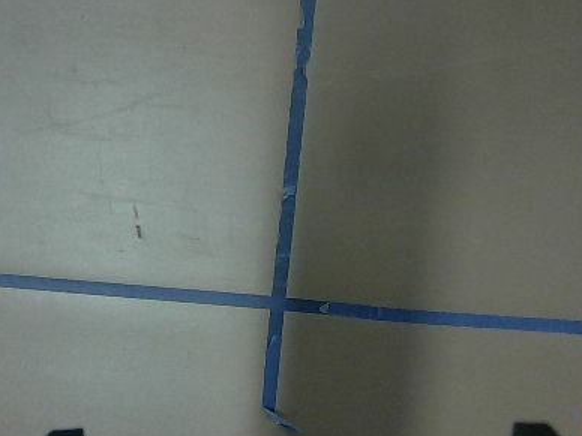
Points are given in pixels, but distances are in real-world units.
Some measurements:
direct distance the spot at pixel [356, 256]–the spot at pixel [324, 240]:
25 millimetres
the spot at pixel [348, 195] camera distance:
485 millimetres
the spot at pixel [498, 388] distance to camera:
523 millimetres
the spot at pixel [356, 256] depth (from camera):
495 millimetres
